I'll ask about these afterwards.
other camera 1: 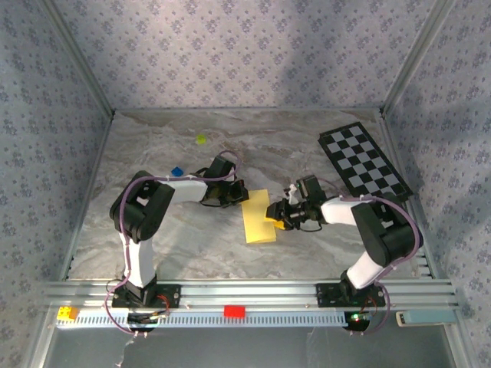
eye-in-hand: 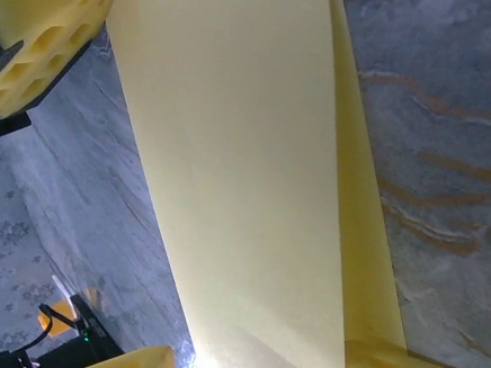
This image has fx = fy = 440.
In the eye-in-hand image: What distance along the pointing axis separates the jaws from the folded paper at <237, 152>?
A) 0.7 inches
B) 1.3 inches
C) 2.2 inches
B) 1.3 inches
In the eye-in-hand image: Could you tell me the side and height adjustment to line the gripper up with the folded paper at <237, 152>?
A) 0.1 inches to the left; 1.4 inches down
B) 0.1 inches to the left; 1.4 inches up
B) 0.1 inches to the left; 1.4 inches up
